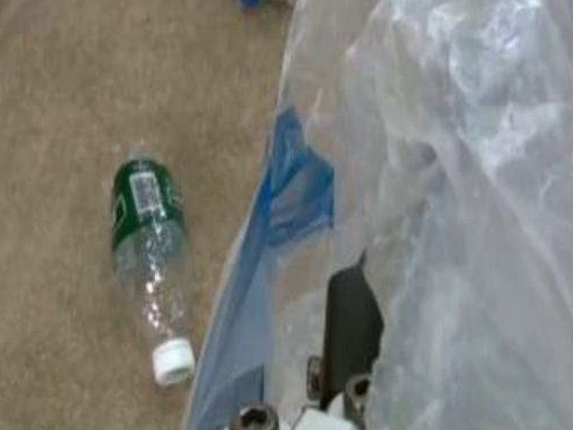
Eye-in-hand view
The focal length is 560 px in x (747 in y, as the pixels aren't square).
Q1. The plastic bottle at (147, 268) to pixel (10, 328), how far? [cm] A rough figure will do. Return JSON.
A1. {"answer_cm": 13}

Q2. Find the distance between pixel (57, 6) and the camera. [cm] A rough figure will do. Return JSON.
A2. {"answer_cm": 68}

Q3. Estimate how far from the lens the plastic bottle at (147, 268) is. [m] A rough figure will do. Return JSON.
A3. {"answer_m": 0.45}

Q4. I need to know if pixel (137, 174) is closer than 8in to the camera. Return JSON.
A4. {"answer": false}

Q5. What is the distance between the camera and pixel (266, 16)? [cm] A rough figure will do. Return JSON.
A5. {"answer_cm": 63}

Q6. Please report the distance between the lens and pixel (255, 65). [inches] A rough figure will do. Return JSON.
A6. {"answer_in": 24}

